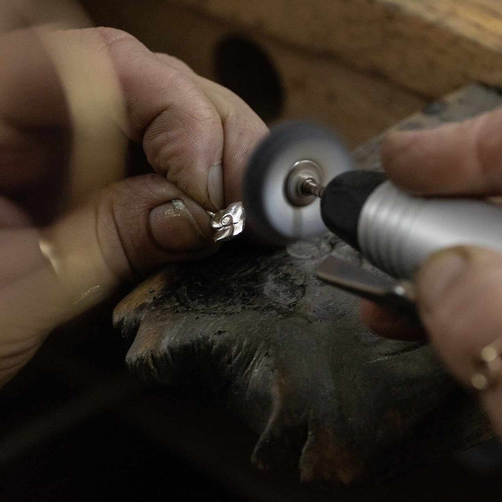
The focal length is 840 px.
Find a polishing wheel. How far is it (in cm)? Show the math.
Pixel: (289, 180)
Opposite edges: (265, 237), (315, 126)
Size in pixels = sqrt((315 - 265)^2 + (237 - 126)^2) = 122 px
Actual size: about 2.4 cm
Distance = focal length * actual size / size in pixels = 840 * 2.4 / 122 = 16.5 cm
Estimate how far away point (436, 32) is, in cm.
24.1
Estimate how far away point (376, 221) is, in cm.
14.6
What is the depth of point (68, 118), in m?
0.20
